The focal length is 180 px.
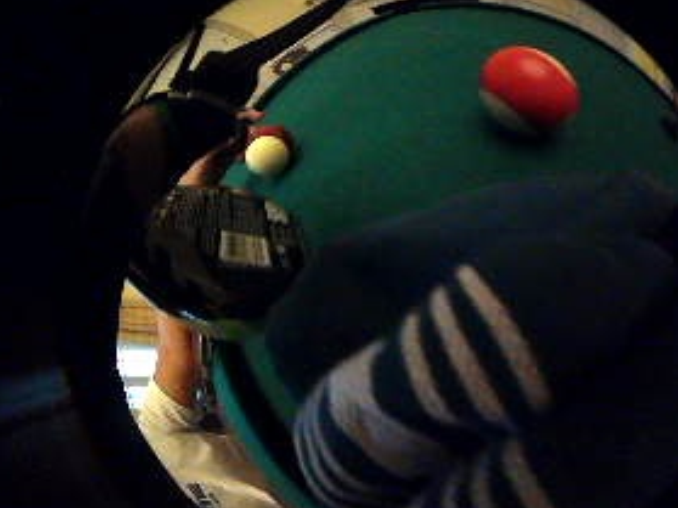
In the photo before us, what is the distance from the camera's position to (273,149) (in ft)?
0.600

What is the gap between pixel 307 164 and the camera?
17.7cm

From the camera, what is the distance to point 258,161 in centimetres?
18.7

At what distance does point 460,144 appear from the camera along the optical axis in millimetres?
91

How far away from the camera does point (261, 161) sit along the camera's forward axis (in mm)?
187

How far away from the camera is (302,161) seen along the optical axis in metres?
0.184
